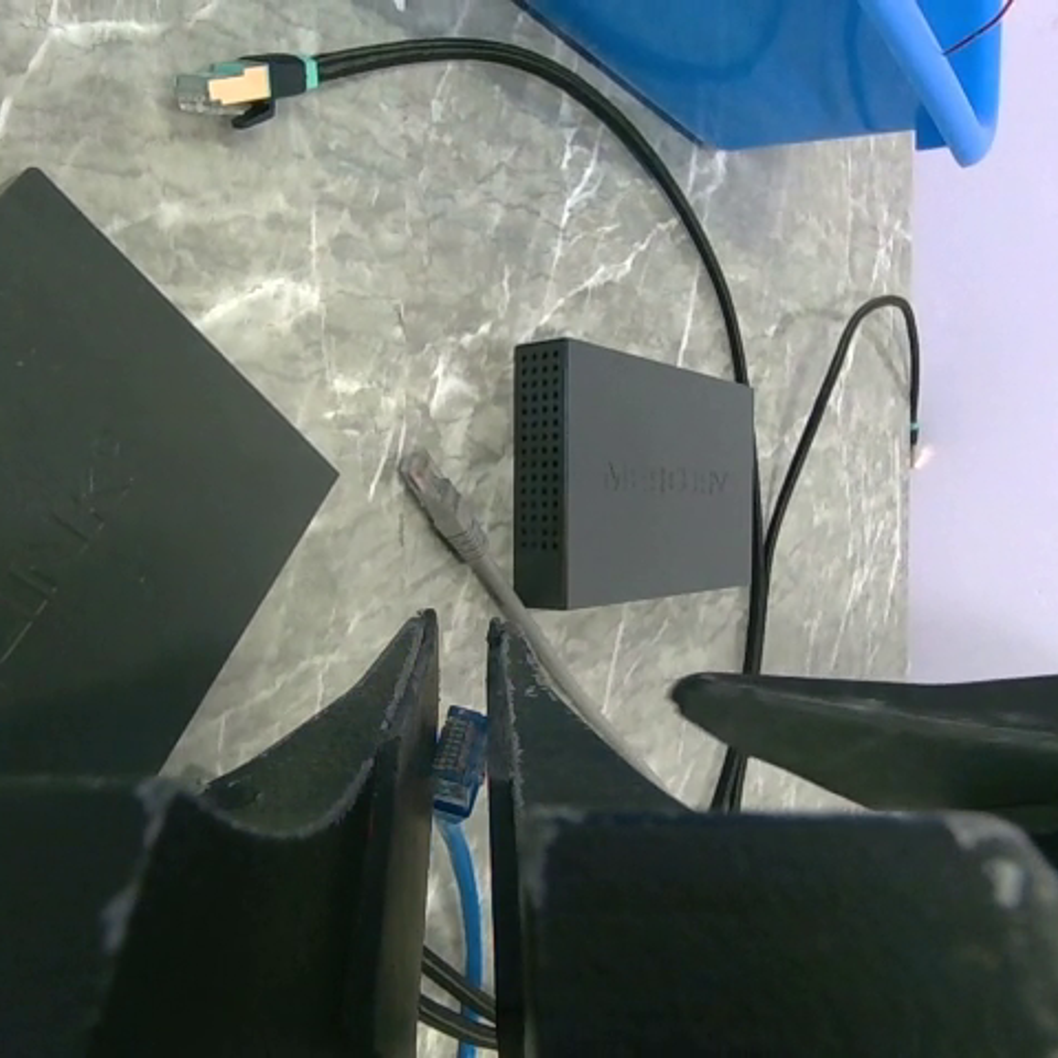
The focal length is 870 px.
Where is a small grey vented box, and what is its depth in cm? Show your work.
Location: (633, 450)
Edge pixels: (633, 358), (633, 598)
Span in pixels = 598 - 358 = 240 px
Physical span ≈ 9.6 cm
Distance from the camera = focal length * physical span / span in pixels = 870 * 9.6 / 240 = 34.8 cm
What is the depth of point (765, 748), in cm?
16.1
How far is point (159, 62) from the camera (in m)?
0.218
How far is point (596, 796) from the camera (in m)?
0.079
